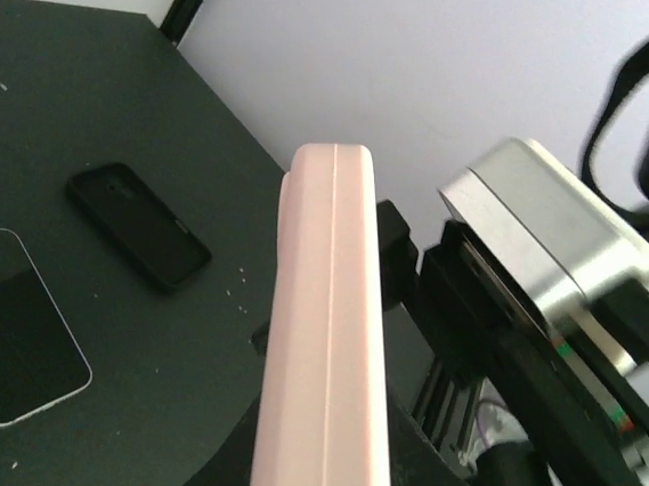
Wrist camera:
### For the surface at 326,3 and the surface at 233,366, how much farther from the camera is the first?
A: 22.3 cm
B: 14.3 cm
A

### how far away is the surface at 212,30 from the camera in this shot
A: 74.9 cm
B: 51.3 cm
A

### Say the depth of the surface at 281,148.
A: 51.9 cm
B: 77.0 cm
B

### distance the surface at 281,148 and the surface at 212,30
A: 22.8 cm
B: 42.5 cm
A

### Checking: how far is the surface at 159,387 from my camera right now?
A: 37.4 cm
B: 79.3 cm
A

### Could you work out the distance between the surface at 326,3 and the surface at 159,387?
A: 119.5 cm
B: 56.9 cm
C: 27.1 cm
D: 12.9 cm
B

